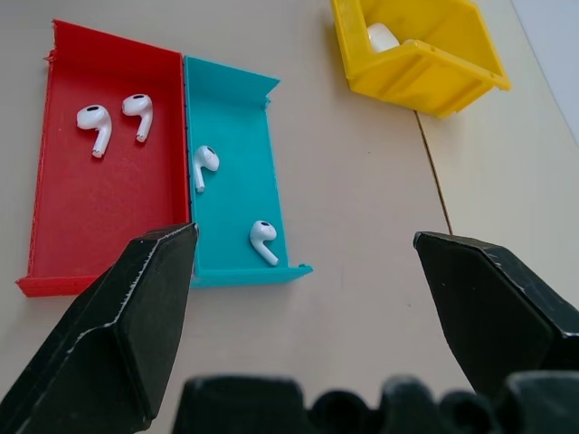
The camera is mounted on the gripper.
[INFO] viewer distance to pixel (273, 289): 9.3in.
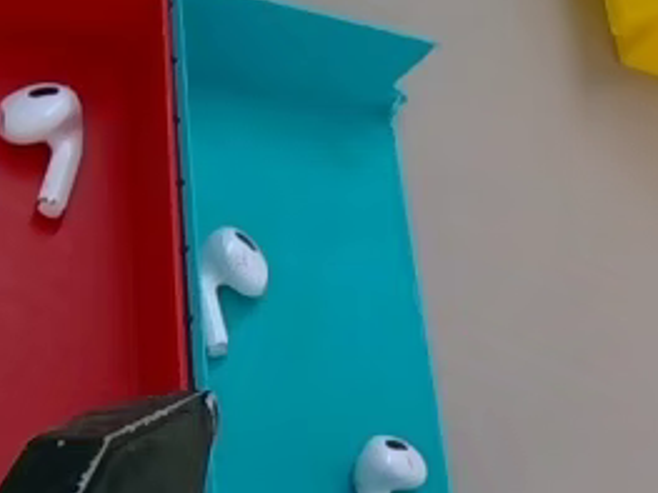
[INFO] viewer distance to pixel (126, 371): 8.9in.
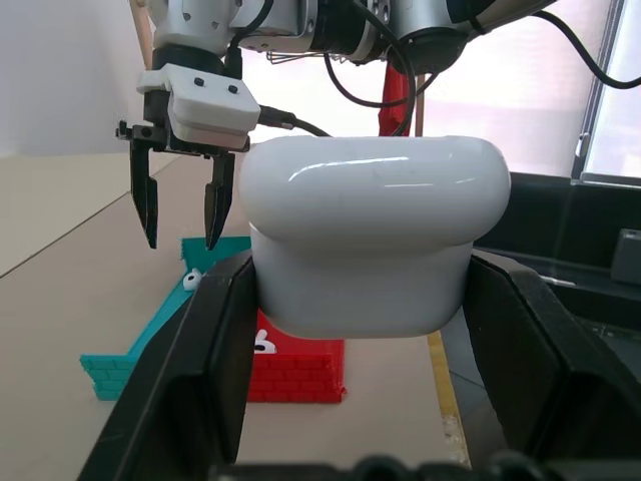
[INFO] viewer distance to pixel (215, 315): 2.7in.
